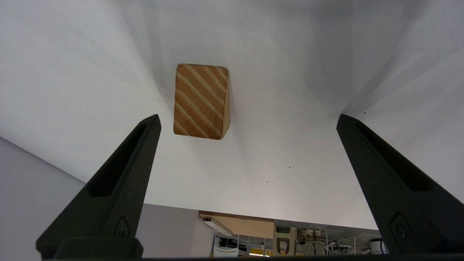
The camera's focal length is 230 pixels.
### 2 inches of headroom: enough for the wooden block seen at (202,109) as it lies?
Yes

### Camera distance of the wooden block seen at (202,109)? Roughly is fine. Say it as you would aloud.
Five inches

